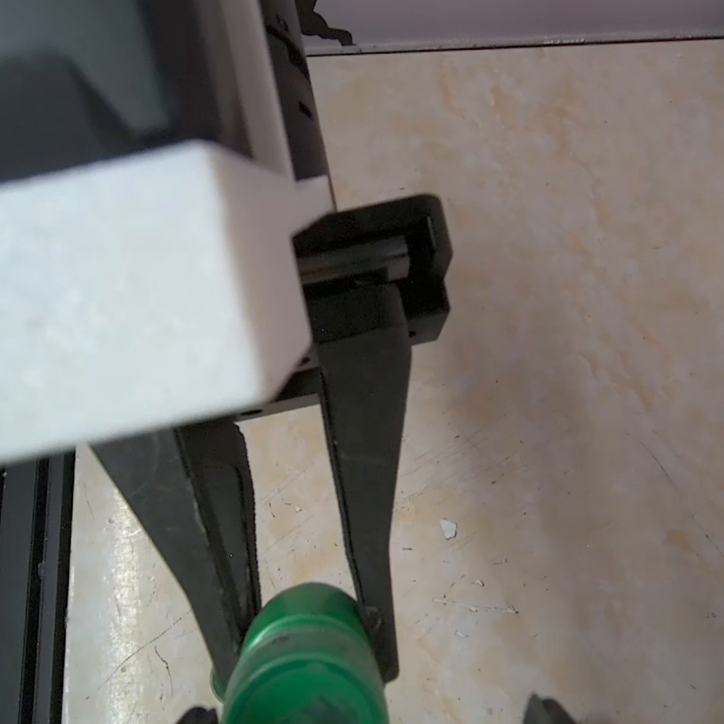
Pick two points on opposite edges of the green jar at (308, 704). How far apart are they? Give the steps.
Actual span ≈ 3.1 cm
Endpoints: (224, 704), (386, 704)
Span in pixels = 386 − 224 = 162 px
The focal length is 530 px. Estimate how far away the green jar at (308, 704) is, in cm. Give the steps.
Distance from the camera = focal length × actual span ÷ span in pixels = 530 × 3.1 ÷ 162 = 10.1 cm
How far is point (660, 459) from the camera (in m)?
0.41
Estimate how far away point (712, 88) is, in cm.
53.8
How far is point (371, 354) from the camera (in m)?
0.11
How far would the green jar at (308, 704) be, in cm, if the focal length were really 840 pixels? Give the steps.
Distance from the camera = focal length × actual span ÷ span in pixels = 840 × 3.1 ÷ 162 = 16.1 cm
